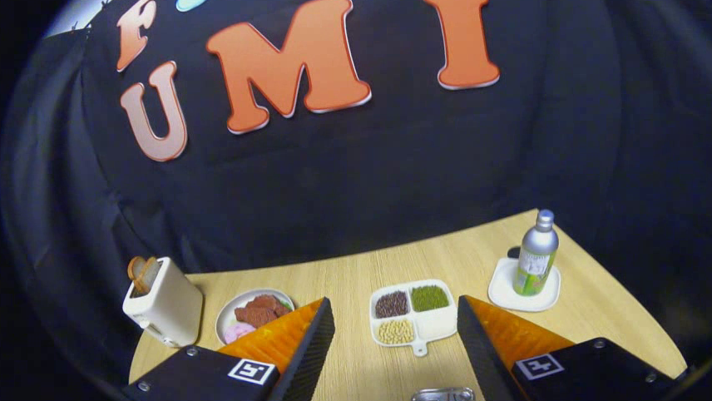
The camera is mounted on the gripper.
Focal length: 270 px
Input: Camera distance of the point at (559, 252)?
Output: about 46.6 centimeters
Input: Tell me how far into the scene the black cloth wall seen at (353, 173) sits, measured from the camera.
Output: about 64.9 centimeters
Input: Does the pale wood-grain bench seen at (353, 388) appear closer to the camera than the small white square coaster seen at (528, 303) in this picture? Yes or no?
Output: yes
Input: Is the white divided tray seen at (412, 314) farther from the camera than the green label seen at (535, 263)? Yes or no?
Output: yes
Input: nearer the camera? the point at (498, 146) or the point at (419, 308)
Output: the point at (419, 308)
